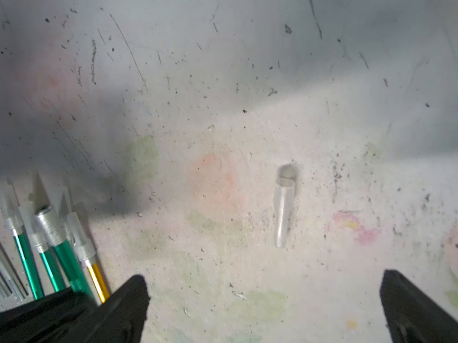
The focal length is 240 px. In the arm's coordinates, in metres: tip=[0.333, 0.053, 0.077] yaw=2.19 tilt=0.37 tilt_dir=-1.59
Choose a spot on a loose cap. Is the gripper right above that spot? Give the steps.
Loose cap: at (283, 208)
Where the gripper would land: (290, 204)
Offset right in the picture: about -0.004 m
Offset up in the picture: about -0.003 m
Picture right, in the arm's axes = (cos(yaw), sin(yaw)) = (cos(2.19), sin(2.19)) = (-0.580, 0.814)
Picture up, in the arm's axes = (-sin(yaw), cos(yaw)) = (-0.814, -0.580)
Move = offset right * picture right + offset up * picture up = -0.004 * (-0.580, 0.814) + (-0.003) * (-0.814, -0.580) = (0.005, -0.002) m
Target = tip + move = (0.333, 0.053) + (0.005, -0.002) = (0.338, 0.051) m
Length of the move = sqrt(0.005^2 + (-0.002)^2) = 0.005 m
Lined up (within 0.02 m)? 0.005 < 0.02, so yes
